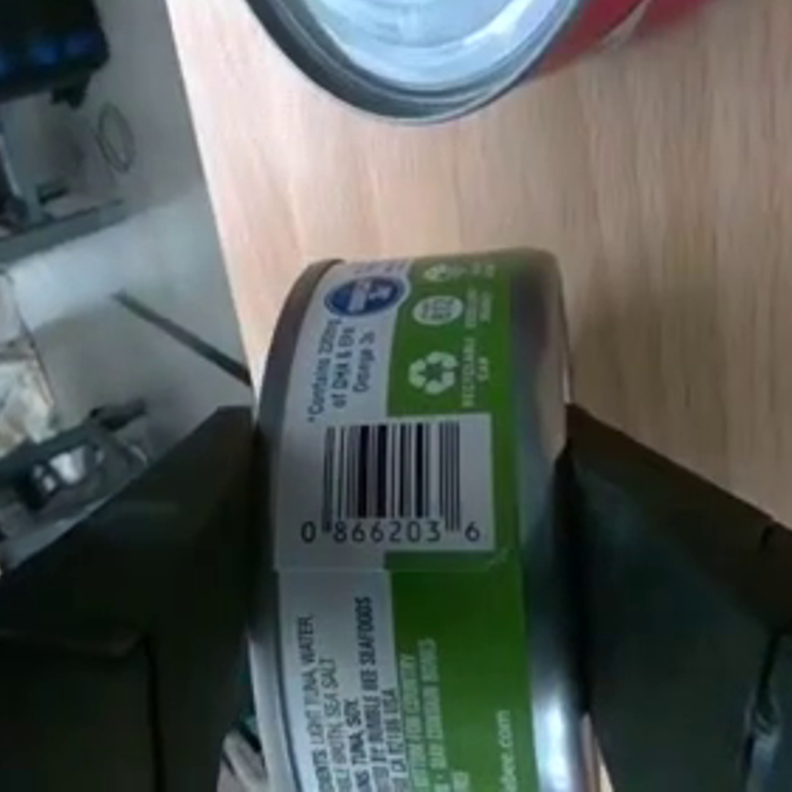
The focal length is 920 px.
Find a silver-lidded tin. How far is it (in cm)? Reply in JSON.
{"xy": [410, 627], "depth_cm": 8.8}
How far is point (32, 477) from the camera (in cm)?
336.8
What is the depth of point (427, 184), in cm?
16.8
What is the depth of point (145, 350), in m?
3.272
